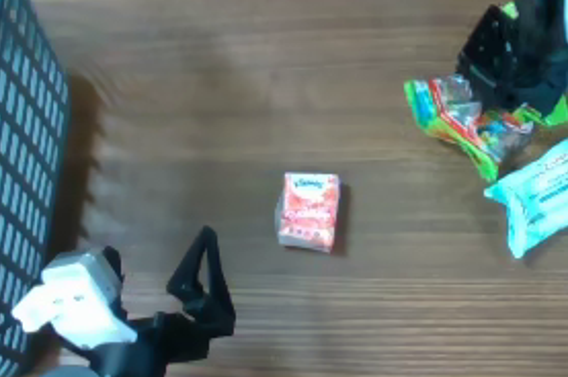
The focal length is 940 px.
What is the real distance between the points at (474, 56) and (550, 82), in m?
0.077
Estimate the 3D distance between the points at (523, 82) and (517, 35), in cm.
4.8
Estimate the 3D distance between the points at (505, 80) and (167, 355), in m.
0.378
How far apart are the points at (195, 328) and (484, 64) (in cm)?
34.4
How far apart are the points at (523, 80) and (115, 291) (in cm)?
40.0
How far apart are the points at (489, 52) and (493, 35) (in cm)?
1.8
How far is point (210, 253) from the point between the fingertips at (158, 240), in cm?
5.7
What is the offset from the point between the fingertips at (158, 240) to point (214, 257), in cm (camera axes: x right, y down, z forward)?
5.2, 1.3, -2.6
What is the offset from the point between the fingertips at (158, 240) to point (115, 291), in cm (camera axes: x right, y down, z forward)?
-4.0, 4.4, 1.3
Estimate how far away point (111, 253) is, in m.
0.802
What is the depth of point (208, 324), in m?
0.734
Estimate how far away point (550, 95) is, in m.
0.859
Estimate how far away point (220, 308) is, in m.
0.729
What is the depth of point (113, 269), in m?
0.801
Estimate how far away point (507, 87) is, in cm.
84.5
